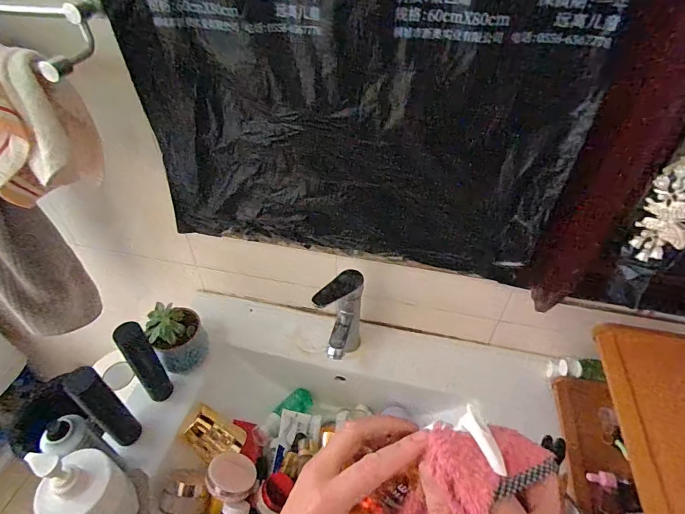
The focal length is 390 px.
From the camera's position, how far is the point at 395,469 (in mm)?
258

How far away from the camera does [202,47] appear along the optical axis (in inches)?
18.53

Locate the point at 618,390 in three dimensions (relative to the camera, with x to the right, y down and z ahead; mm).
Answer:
(346, 168, 505)

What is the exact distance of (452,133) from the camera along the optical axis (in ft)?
1.624

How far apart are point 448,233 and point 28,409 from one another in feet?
4.338

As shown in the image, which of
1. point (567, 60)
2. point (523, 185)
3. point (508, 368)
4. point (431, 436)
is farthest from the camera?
point (508, 368)

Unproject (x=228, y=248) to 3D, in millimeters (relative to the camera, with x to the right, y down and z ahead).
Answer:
(-251, -19, 834)

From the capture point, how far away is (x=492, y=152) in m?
0.496

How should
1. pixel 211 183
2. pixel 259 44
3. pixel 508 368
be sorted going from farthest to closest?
pixel 508 368 > pixel 211 183 > pixel 259 44

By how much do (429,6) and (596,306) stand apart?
0.469 metres

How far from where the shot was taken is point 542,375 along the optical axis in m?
0.714

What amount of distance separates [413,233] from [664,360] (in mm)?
364

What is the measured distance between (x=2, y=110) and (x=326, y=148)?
38.7 cm

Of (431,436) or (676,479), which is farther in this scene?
(676,479)

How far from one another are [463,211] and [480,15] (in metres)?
0.246

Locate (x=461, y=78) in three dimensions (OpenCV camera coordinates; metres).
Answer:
(0.134, -0.202, 0.444)

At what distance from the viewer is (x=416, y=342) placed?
2.478 ft

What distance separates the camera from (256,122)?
1.717ft

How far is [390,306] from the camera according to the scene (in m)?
0.736

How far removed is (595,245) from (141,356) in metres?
0.665

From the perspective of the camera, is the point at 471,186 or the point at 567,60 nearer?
the point at 567,60

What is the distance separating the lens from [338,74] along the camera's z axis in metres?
0.461

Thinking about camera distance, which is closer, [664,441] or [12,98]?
[12,98]
